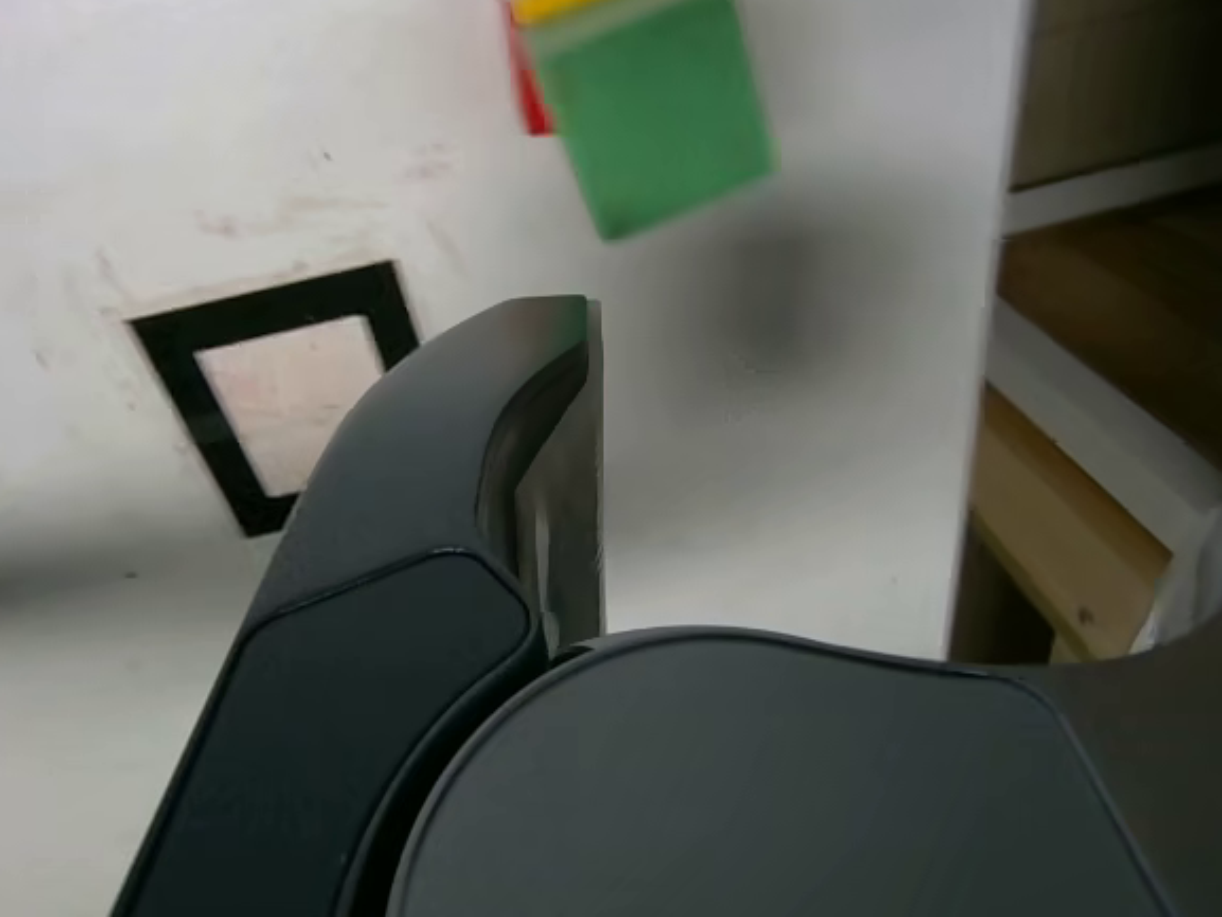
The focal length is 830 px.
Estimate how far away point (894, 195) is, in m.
0.309
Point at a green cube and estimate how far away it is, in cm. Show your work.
Position in the image: (653, 102)
Edge pixels: (561, 138), (748, 64)
Apparent span = √((748 − 561)² + (138 − 64)²) = 201 px
Actual span ≈ 4.2 cm
Distance = focal length × actual span / apparent span = 830 × 4.2 / 201 = 17.3 cm
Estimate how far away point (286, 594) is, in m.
0.074
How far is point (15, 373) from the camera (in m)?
0.295
